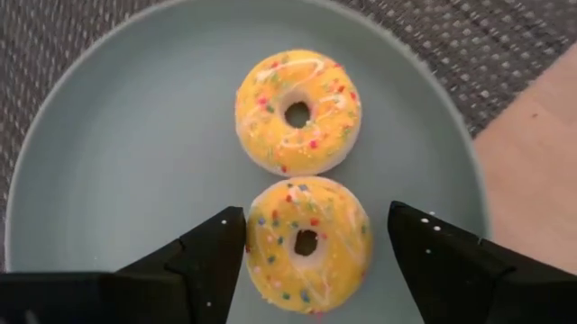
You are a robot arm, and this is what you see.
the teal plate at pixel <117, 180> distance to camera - 12.8 cm
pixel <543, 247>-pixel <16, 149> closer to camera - Pixel <543, 247>
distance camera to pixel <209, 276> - 7.0 cm
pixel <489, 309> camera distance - 6.0 cm
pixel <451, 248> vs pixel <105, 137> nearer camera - Pixel <451, 248>
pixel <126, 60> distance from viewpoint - 12.7 cm
